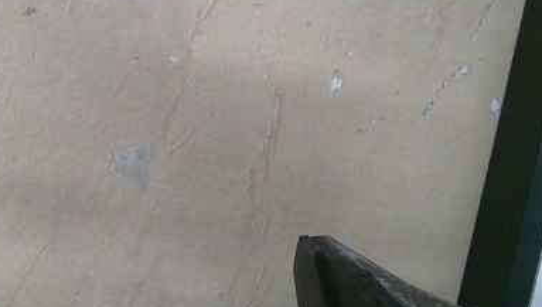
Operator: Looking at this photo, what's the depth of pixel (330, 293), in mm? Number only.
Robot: 132
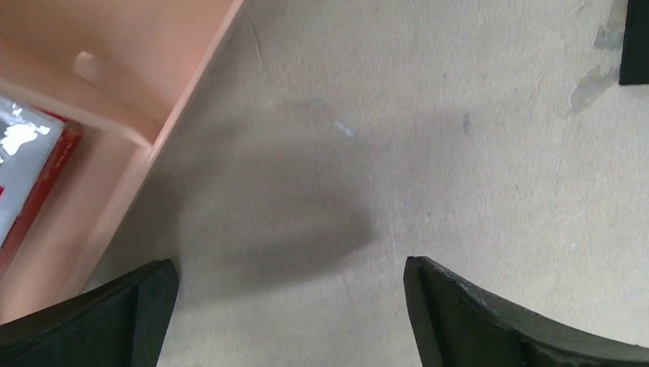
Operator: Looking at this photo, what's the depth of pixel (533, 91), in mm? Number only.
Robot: 174
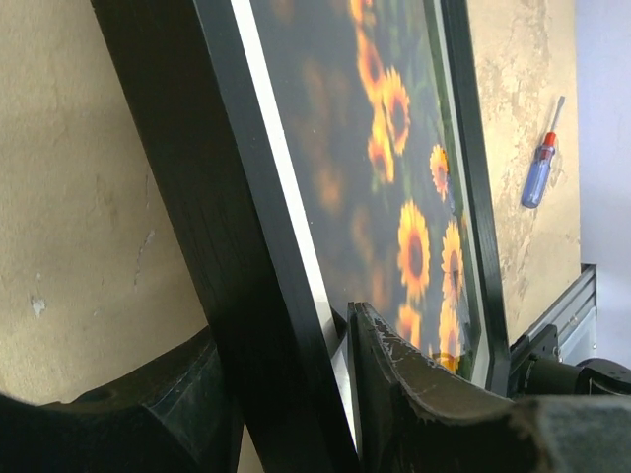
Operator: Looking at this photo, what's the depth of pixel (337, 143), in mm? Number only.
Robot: 147
